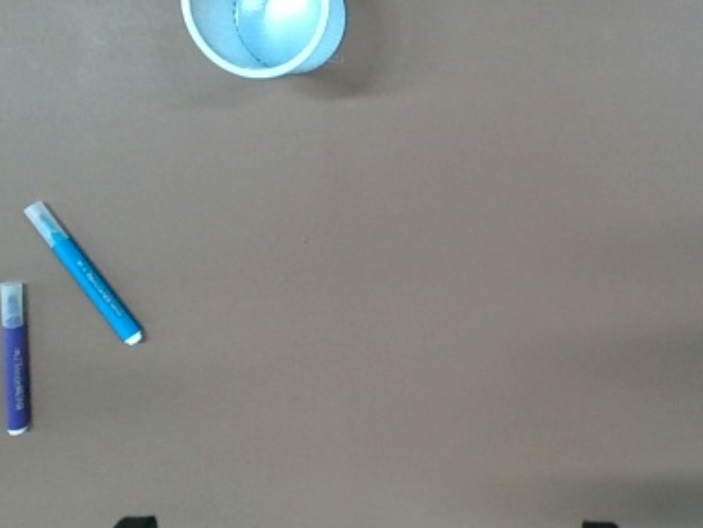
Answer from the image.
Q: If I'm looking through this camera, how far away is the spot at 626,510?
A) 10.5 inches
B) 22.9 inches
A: B)
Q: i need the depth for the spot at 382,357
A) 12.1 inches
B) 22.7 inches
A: B)
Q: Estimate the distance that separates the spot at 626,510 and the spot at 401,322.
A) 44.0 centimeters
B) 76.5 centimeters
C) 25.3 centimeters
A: C)
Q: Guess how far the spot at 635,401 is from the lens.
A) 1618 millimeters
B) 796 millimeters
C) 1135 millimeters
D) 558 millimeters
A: D)
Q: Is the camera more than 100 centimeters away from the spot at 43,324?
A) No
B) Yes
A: A)
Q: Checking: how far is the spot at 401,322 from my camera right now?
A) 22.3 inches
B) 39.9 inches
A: A)
